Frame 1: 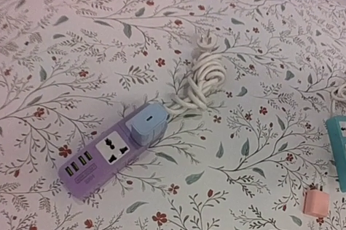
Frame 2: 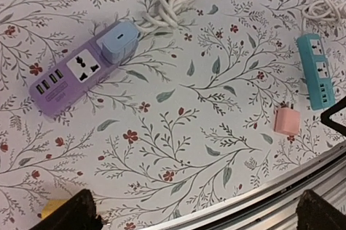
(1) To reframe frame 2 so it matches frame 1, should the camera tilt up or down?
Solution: up
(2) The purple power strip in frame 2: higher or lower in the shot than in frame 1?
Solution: higher
